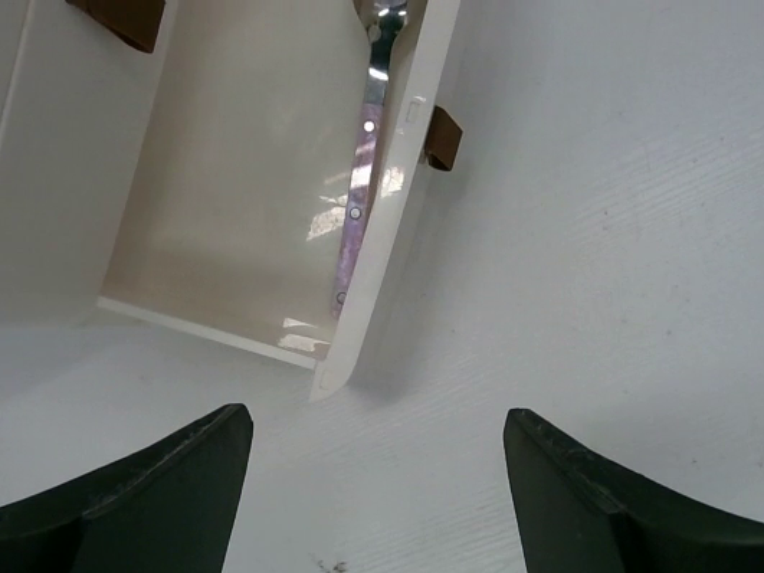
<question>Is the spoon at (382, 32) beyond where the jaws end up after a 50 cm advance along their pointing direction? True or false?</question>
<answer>False</answer>
